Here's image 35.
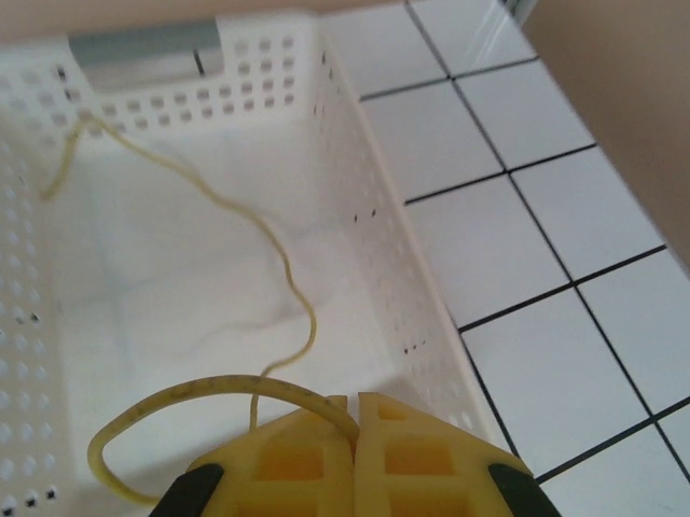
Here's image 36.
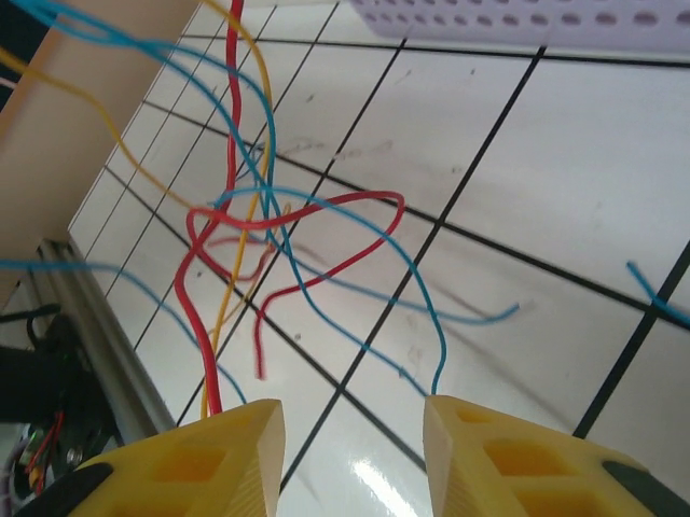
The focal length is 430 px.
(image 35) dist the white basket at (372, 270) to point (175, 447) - 6.1 in
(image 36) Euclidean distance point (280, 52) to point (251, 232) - 7.1 in
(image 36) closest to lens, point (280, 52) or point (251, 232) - Point (251, 232)
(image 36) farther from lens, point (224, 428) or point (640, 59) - Point (640, 59)
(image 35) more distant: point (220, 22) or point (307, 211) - Point (307, 211)
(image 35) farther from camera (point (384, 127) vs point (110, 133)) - Point (384, 127)
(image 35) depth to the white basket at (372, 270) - 10.9 in
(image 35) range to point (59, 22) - 12.2 in
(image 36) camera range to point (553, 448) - 2.7 in
